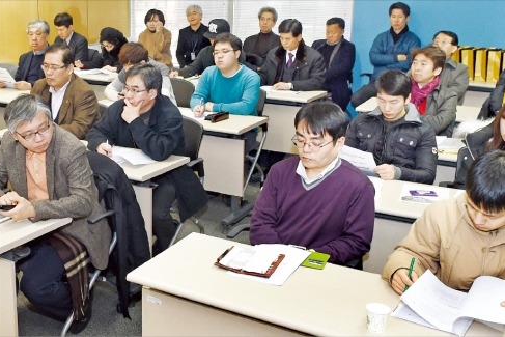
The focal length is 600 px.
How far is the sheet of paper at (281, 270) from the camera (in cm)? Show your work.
Endpoints: (229, 272), (310, 253)
Actual size ≈ 30.0 cm
Apparent size = √((310 - 229)² + (272 - 253)²) = 83 px
Distance from the camera = focal length × actual size / apparent size = 600 × 30.0 / 83 = 216.9 cm
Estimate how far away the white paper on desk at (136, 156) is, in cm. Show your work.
Endpoints: (111, 155), (155, 161)
Actual size ≈ 25.6 cm
Apparent size = √((155 - 111)² + (161 - 155)²) = 44 px
Distance from the camera = focal length × actual size / apparent size = 600 × 25.6 / 44 = 349.1 cm
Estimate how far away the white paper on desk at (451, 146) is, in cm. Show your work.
Endpoints: (437, 144), (464, 145)
Actual size ≈ 18.6 cm
Apparent size = √((464 - 437)² + (145 - 144)²) = 27 px
Distance from the camera = focal length × actual size / apparent size = 600 × 18.6 / 27 = 413.3 cm
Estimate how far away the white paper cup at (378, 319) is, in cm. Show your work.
Endpoints: (378, 302), (378, 333)
Actual size ≈ 9.0 cm
Apparent size = 333 - 302 = 31 px
Distance from the camera = focal length × actual size / apparent size = 600 × 9.0 / 31 = 174.2 cm
